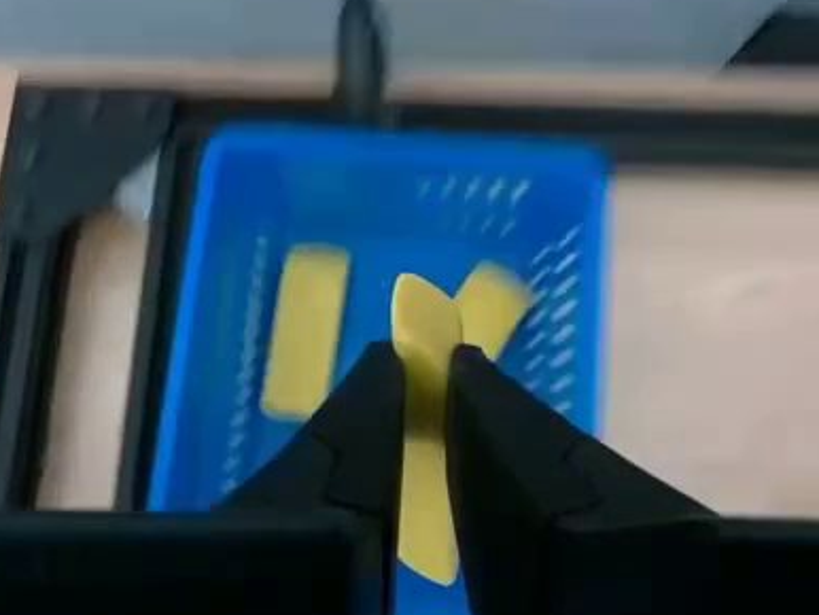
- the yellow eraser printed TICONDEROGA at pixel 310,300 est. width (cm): 2.2
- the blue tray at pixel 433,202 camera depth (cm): 21.9
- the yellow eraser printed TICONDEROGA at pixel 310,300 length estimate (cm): 6.0
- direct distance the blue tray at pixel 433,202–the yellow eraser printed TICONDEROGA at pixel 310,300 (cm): 5.5
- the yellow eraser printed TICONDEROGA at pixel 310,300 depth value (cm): 23.8
